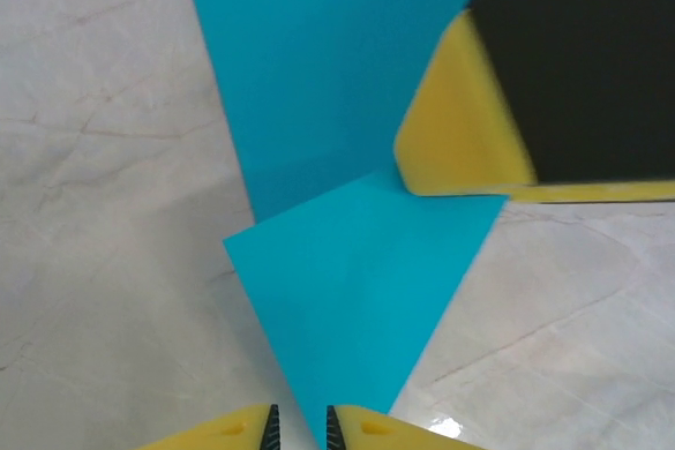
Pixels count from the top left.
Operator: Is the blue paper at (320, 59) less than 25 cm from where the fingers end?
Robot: Yes.
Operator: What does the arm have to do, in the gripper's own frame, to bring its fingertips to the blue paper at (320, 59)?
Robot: Right by 0.8 cm, up by 6.4 cm and forward by 12.1 cm.
